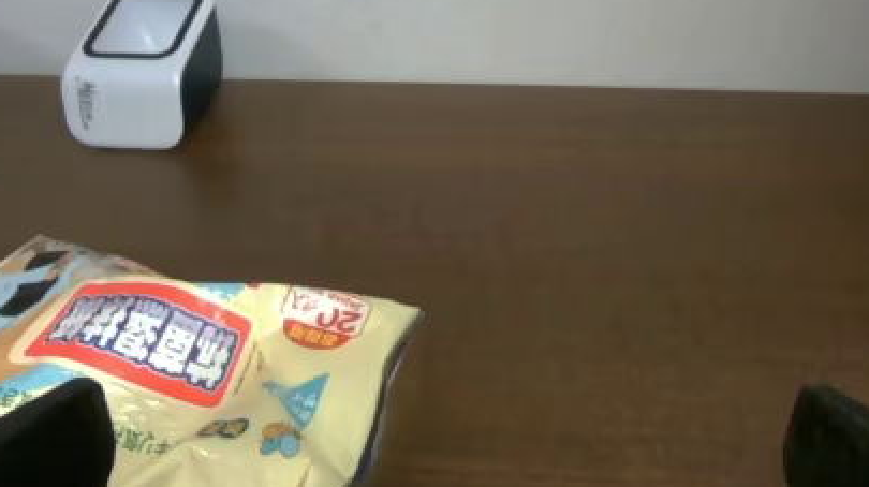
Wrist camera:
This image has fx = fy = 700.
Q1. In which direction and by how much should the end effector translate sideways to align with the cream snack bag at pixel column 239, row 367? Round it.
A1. 3in to the left

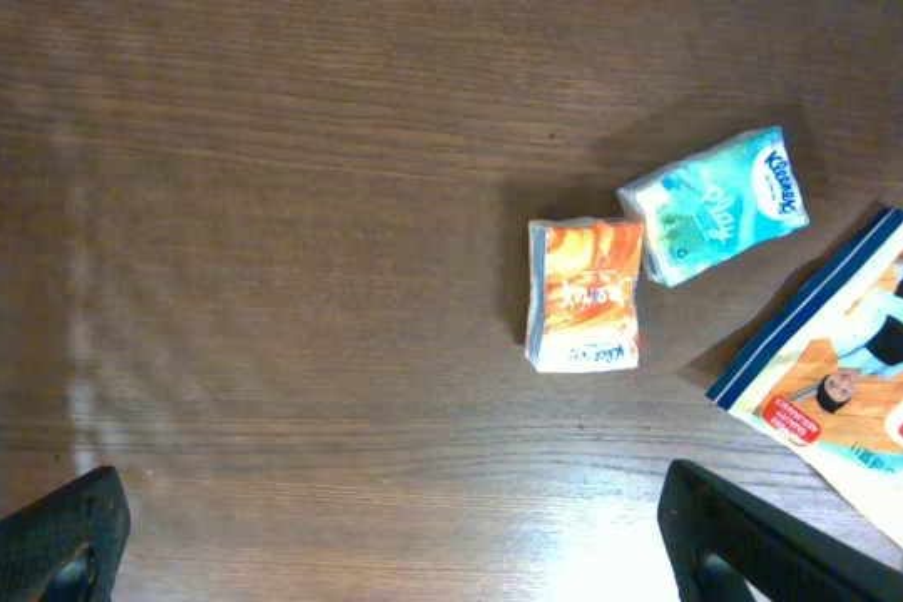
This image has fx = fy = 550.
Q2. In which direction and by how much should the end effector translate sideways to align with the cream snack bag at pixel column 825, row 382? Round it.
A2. 9in to the right

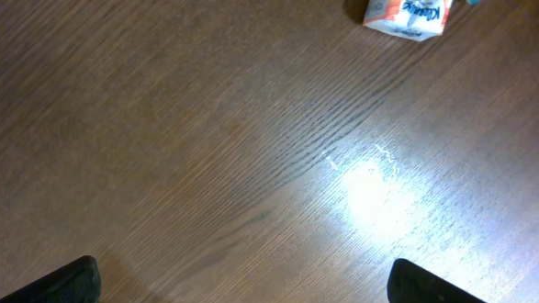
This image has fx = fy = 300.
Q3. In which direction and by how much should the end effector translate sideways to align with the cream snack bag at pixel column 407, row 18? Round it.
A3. 4in to the right

